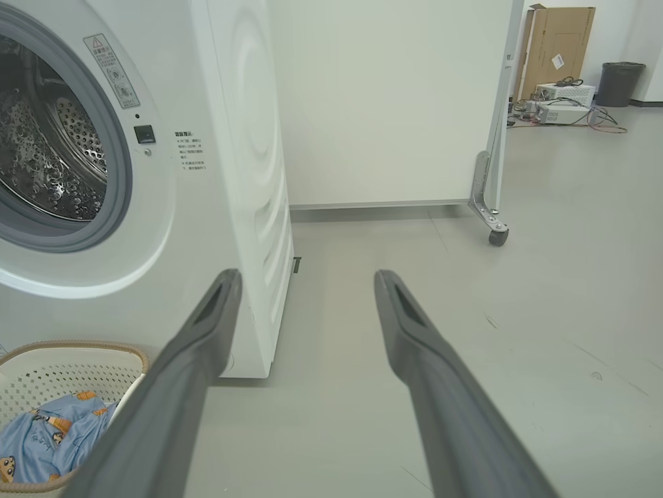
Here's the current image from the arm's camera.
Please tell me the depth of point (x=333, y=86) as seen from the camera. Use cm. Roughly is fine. From the lens, point (x=333, y=86) is about 99 centimeters away.
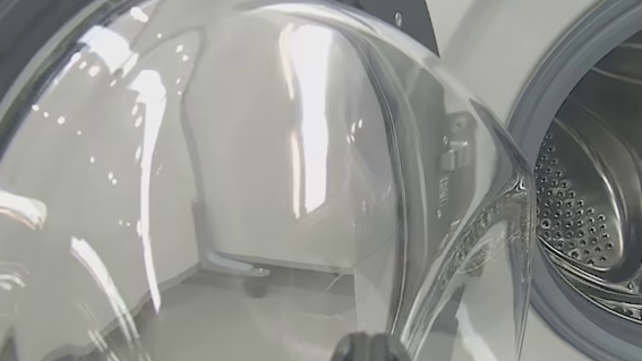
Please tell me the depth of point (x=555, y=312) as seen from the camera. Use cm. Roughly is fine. From the lens, point (x=555, y=312) is about 46 centimeters away.
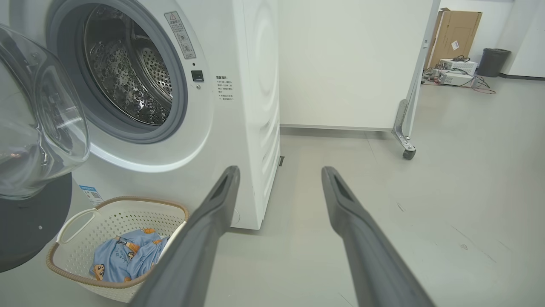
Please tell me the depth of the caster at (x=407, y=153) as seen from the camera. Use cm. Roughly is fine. From the lens, the caster at (x=407, y=153) is about 96 centimeters away.
